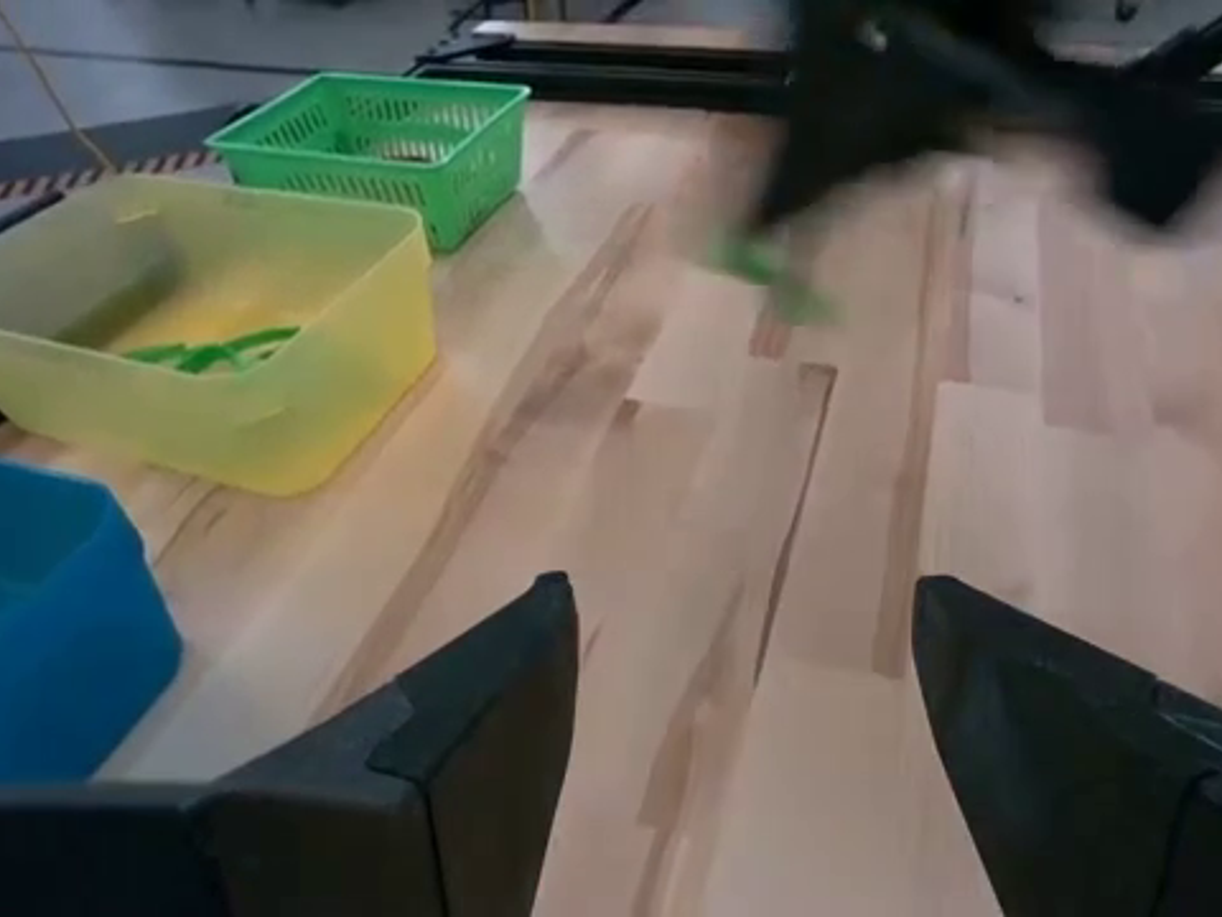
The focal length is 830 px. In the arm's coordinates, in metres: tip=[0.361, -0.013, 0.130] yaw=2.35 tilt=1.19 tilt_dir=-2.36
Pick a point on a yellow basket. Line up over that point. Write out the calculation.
Yellow basket: at (161, 263)
Where the gripper would land: below the image
Gap right in the image ≈ -0.277 m
Gap up in the image ≈ 0.316 m
Image right, in the arm's axes = (cos(yaw), sin(yaw)) = (cos(2.35), sin(2.35)) = (-0.703, 0.711)
Image up, in the arm's axes = (-sin(yaw), cos(yaw)) = (-0.711, -0.703)
Move = gap right · image right + gap up · image up = -0.277 · (-0.703, 0.711) + 0.316 · (-0.711, -0.703) = (-0.030, -0.419) m
New position = tip + move = (0.361, -0.013) + (-0.030, -0.419) = (0.331, -0.432) m
Length of the move = √((-0.030)² + (-0.419)²) = 0.420 m
Lined up already (within 0.02 m)? 0.420 ≥ 0.02, so no
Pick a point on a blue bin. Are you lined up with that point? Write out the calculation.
Blue bin: at (1, 576)
Where the gripper would land: below the image
Gap right in the image ≈ -0.257 m
Gap up in the image ≈ 0.124 m
Image right, in the arm's axes = (cos(yaw), sin(yaw)) = (cos(2.35), sin(2.35)) = (-0.703, 0.711)
Image up, in the arm's axes = (-sin(yaw), cos(yaw)) = (-0.711, -0.703)
Move = gap right · image right + gap up · image up = -0.257 · (-0.703, 0.711) + 0.124 · (-0.711, -0.703) = (0.093, -0.270) m
New position = tip + move = (0.361, -0.013) + (0.093, -0.270) = (0.454, -0.283) m
Length of the move = √(0.093² + (-0.270)²) = 0.286 m
Lined up (within 0.02 m)? 0.286 ≥ 0.02, so no
